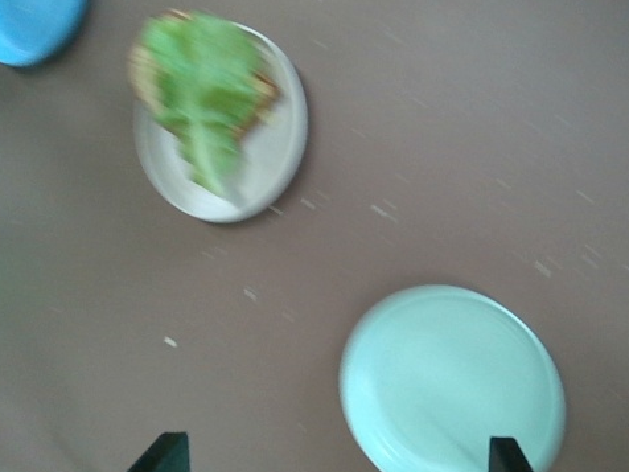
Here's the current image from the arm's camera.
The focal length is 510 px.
* **gripper-frame in-plane gripper move to the lettuce leaf located at (208, 60):** 0.15 metres to the left, 0.22 metres up
* **end effector advance needed to reach the mint-green plate located at (445, 372):** 0.31 metres
* **the mint-green plate located at (445, 372) left or right of hand:** right
* **fingers to the lettuce leaf located at (208, 60) forward along the gripper's axis:** 0.36 metres
